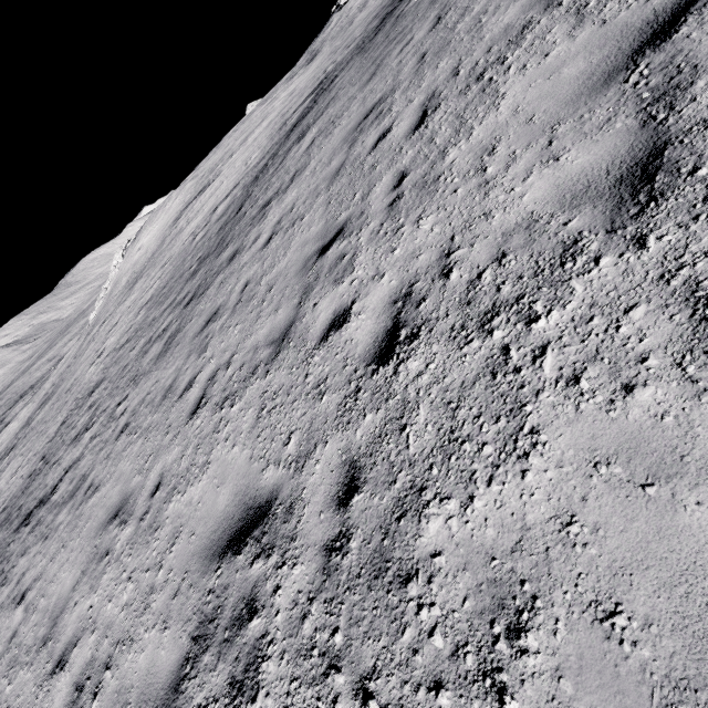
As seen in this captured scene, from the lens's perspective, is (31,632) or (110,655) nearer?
(110,655)

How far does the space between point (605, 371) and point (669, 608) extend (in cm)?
112

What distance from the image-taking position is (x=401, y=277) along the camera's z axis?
384cm

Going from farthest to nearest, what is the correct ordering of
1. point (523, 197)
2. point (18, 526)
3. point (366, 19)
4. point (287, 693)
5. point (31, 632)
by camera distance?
1. point (366, 19)
2. point (18, 526)
3. point (31, 632)
4. point (523, 197)
5. point (287, 693)

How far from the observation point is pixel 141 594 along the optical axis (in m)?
4.29

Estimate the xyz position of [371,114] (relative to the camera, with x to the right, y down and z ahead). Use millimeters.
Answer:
(366, -5119, 7566)

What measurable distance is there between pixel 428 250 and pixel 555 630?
316 cm

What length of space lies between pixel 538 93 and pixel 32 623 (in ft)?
36.2

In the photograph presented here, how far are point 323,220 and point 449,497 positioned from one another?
5.36 meters

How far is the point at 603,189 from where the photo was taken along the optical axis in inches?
104

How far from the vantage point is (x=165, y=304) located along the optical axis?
13.5m

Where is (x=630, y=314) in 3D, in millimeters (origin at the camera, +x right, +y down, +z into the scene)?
(1632, -232, 2094)

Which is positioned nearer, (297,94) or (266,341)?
(266,341)

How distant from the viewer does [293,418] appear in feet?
12.9

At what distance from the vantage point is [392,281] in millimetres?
3910

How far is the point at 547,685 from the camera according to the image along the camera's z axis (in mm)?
1577

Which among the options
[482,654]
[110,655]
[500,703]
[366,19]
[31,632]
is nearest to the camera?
[500,703]

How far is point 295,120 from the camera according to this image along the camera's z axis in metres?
15.3

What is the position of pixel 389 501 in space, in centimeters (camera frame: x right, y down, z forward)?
(26, 108, 258)

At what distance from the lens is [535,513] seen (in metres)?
1.92

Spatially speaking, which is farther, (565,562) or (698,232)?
(698,232)

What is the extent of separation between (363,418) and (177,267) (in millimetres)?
16221

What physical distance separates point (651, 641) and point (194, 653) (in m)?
3.51
